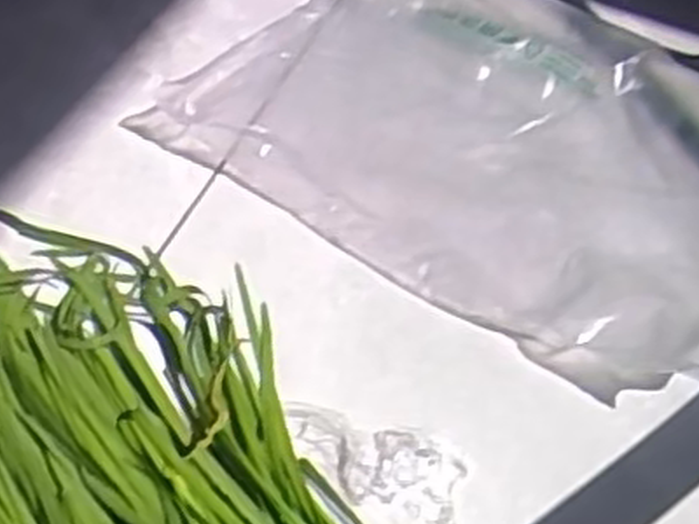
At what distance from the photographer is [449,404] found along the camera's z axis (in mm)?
470

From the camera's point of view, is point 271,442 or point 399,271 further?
point 399,271

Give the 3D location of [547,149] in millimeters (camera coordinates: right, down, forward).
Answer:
(110, -63, 580)

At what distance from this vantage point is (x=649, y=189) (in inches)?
22.10

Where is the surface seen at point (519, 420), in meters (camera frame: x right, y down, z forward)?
(0.075, 0.070, 0.462)

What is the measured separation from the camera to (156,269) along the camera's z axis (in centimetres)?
51.8

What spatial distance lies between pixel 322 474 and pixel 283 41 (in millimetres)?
276

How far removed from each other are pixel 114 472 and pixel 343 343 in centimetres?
12.0

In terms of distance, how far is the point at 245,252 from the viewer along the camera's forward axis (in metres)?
0.533

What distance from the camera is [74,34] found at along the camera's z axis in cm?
66.4

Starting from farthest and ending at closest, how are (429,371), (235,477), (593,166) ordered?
(593,166) → (429,371) → (235,477)

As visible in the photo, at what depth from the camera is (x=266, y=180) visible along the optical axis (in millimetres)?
557

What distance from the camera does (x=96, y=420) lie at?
45.2cm

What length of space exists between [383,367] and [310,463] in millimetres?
61

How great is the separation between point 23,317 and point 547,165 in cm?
28.2

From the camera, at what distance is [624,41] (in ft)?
2.057

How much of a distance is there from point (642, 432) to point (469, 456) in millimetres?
81

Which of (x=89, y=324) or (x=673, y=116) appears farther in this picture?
(x=673, y=116)

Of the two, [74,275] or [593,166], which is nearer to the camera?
[74,275]

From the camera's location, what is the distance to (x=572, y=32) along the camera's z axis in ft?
2.064

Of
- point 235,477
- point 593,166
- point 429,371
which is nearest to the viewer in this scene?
point 235,477

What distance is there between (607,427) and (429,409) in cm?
8.0

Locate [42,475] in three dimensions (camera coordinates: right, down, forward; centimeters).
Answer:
(-12.4, 8.6, 43.0)
